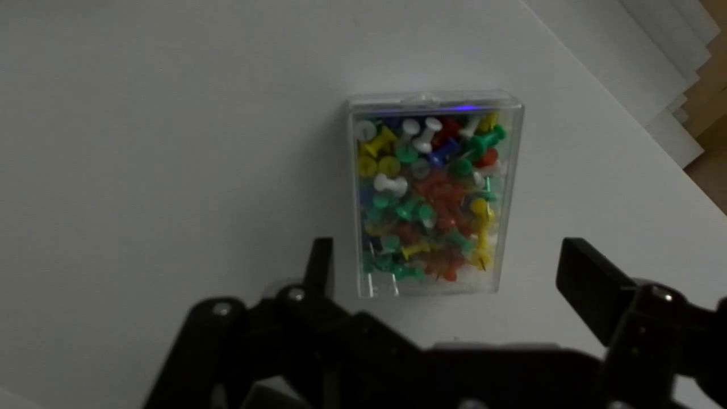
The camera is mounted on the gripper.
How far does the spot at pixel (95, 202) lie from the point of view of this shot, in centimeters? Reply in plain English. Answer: From the viewpoint of this photo, the spot at pixel (95, 202) is 19.8 centimeters away.
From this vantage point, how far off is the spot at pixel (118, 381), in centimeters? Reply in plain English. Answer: The range from the camera to the spot at pixel (118, 381) is 25.0 centimeters.
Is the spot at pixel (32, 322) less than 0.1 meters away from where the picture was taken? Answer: no
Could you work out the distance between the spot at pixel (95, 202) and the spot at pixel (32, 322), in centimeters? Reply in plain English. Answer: The distance of the spot at pixel (95, 202) from the spot at pixel (32, 322) is about 8.9 centimeters.
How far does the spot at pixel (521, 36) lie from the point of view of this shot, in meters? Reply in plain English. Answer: The spot at pixel (521, 36) is at a depth of 0.174 meters.
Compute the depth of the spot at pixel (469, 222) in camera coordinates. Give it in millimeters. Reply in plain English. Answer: From where the picture was taken, the spot at pixel (469, 222) is about 195 millimeters away.
